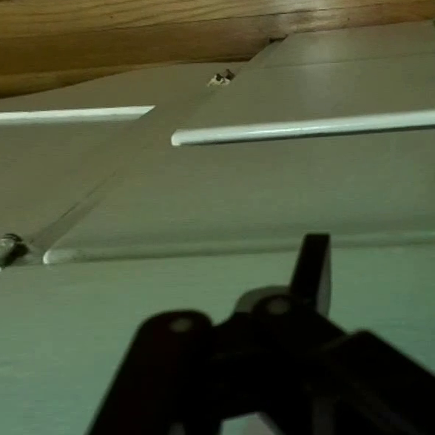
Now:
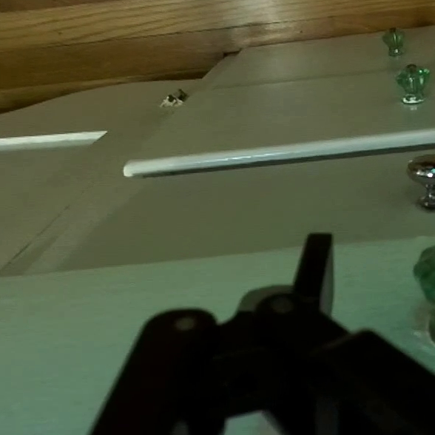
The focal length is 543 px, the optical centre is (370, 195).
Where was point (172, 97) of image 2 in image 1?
[220, 76]
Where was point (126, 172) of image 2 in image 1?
[174, 141]
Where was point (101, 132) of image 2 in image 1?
[149, 107]
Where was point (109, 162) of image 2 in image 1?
[157, 132]
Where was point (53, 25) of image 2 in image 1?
[106, 8]
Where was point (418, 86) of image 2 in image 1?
out of view
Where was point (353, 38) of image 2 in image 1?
[401, 25]
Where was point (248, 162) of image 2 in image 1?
[297, 134]
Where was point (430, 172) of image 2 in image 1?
out of view
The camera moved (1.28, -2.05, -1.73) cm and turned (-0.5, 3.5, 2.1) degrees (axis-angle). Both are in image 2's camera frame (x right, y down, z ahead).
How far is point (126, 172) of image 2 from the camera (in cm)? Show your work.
Same point in image 1: (174, 141)
Lens distortion: small
Without the rotation = (174, 141) rotated by (0.5, -3.5, -2.1) degrees = (133, 143)
Parallax in y = 143 − 172 = -29 px
Pixels from centre = 143 − 195 = -52 px
Depth = (focal length × move down − pixels from centre × move ahead) / parallax = (543 × (-2.05) − (-52) × (-1.73)) / (-29) = (-1113.15 − 89.96) / (-29) = -1203.11 / (-29) = 41.5 cm
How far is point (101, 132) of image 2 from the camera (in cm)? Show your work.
Same point in image 1: (149, 107)
Lens distortion: small
Without the rotation = (149, 107) rotated by (0.5, -3.5, -2.1) degrees = (106, 109)
Parallax in y = 109 − 132 = -23 px
Pixels from centre = 109 − 195 = -86 px
Depth = (focal length × move down − pixels from centre × move ahead) / parallax = (543 × (-2.05) − (-86) × (-1.73)) / (-23) = (-1113.15 − 148.78) / (-23) = -1261.93 / (-23) = 54.9 cm
